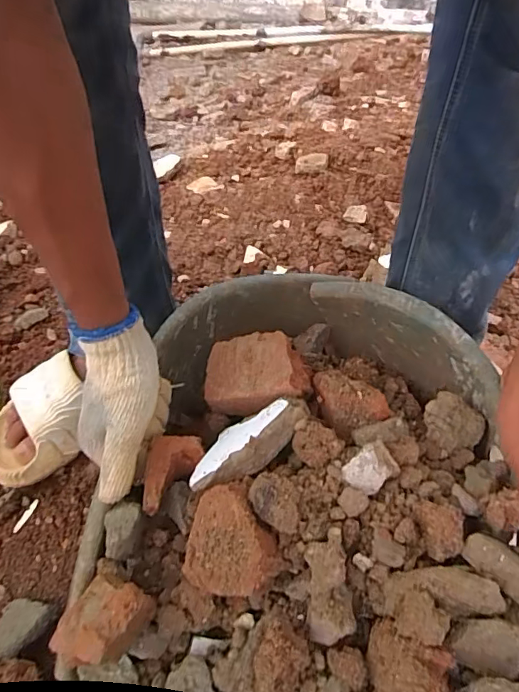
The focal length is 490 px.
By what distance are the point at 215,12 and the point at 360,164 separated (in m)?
1.818

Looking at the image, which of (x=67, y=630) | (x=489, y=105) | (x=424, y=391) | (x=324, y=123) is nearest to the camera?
(x=67, y=630)

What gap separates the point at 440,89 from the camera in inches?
17.08

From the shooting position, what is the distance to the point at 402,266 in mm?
539

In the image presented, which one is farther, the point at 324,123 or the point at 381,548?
the point at 324,123

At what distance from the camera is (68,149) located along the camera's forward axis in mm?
312

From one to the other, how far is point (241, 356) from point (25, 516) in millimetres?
320

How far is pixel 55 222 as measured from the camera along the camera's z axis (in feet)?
1.051

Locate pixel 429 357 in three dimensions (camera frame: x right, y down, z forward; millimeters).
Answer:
(169, 11, 486)

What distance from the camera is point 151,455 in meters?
0.403

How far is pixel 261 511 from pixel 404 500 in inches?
4.45

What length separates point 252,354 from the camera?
44.3 centimetres

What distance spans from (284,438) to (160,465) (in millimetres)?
105

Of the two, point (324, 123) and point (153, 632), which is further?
point (324, 123)

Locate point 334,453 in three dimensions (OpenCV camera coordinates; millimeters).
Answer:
(57, 83, 374)

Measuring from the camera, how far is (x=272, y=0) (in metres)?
2.329

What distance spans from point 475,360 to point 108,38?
0.402 m

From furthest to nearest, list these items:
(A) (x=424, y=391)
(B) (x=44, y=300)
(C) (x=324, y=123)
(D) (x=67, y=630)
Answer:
1. (C) (x=324, y=123)
2. (B) (x=44, y=300)
3. (A) (x=424, y=391)
4. (D) (x=67, y=630)

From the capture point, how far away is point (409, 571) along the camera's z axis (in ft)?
1.105

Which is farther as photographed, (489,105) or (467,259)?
(467,259)

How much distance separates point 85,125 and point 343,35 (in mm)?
2119

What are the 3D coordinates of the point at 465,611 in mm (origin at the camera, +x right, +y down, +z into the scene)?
(138, 178, 327)

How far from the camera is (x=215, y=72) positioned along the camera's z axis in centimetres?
180.5
